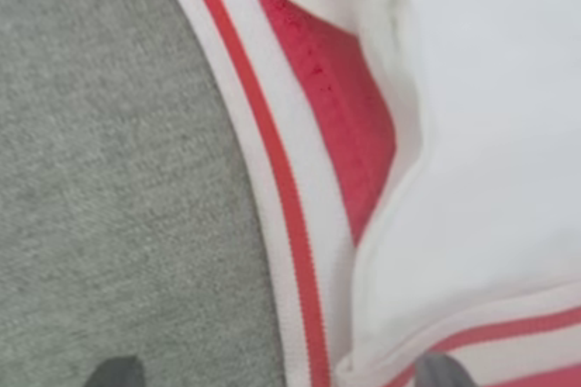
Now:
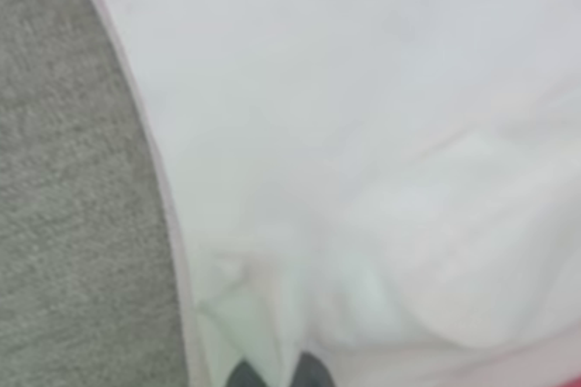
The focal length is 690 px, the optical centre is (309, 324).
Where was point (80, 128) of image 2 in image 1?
[186, 137]
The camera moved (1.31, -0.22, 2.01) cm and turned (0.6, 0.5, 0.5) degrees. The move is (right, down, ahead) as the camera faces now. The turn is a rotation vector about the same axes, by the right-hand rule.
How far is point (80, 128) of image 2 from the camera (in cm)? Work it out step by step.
Same point in image 1: (186, 137)
Lens distortion: small
Corrected for the turn = (186, 137) rotated by (-0.6, -0.5, -0.5) degrees = (179, 146)
Shift in x = 179 - 80 = 99 px
Pixels from centre = 179 - 309 = -130 px
Depth = (focal length * move right - pixels from centre * move ahead) / shift = (690 * 1.31 - (-130) * 2.01) / 99 = (903.9 - (-261.3)) / 99 = 1165.2 / 99 = 11.8 cm
